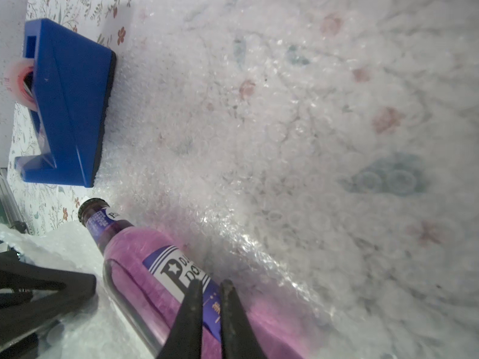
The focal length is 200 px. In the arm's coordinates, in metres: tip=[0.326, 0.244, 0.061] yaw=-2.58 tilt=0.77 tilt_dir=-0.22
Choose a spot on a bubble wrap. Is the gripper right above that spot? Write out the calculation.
Bubble wrap: at (305, 131)
Where the gripper would land: (253, 262)
Error right in the picture ~ 0.034 m
Error up in the picture ~ 0.077 m
Picture right, in the arm's axes = (cos(yaw), sin(yaw)) = (cos(-2.58), sin(-2.58)) = (-0.846, -0.533)
Picture up, in the arm's axes = (-sin(yaw), cos(yaw)) = (0.533, -0.846)
Move = error right * picture right + error up * picture up = 0.034 * (-0.846, -0.533) + 0.077 * (0.533, -0.846) = (0.012, -0.083) m
New position = tip + move = (0.326, 0.244) + (0.012, -0.083) = (0.338, 0.161) m
Length of the move = sqrt(0.012**2 + (-0.083)**2) = 0.084 m
Lined up (within 0.02 m)? 0.084 >= 0.02, so no
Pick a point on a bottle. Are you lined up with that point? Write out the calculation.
Bottle: at (150, 273)
Where the gripper would land: (253, 262)
Error right in the picture ~ -0.041 m
Error up in the picture ~ 0.000 m
Picture right, in the arm's axes = (cos(yaw), sin(yaw)) = (cos(-2.58), sin(-2.58)) = (-0.846, -0.533)
Picture up, in the arm's axes = (-sin(yaw), cos(yaw)) = (0.533, -0.846)
Move = error right * picture right + error up * picture up = -0.041 * (-0.846, -0.533) + 0.000 * (0.533, -0.846) = (0.035, 0.022) m
New position = tip + move = (0.326, 0.244) + (0.035, 0.022) = (0.361, 0.266) m
Length of the move = sqrt(0.035**2 + 0.022**2) = 0.041 m
Lined up (within 0.02 m)? 0.041 >= 0.02, so no
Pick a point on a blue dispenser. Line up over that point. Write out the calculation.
Blue dispenser: at (73, 70)
Where the gripper would land: (253, 262)
Error right in the picture ~ -0.166 m
Error up in the picture ~ 0.153 m
Picture right, in the arm's axes = (cos(yaw), sin(yaw)) = (cos(-2.58), sin(-2.58)) = (-0.846, -0.533)
Picture up, in the arm's axes = (-sin(yaw), cos(yaw)) = (0.533, -0.846)
Move = error right * picture right + error up * picture up = -0.166 * (-0.846, -0.533) + 0.153 * (0.533, -0.846) = (0.222, -0.041) m
New position = tip + move = (0.326, 0.244) + (0.222, -0.041) = (0.548, 0.203) m
Length of the move = sqrt(0.222**2 + (-0.041)**2) = 0.226 m
Already lined up (within 0.02 m)? 0.226 >= 0.02, so no
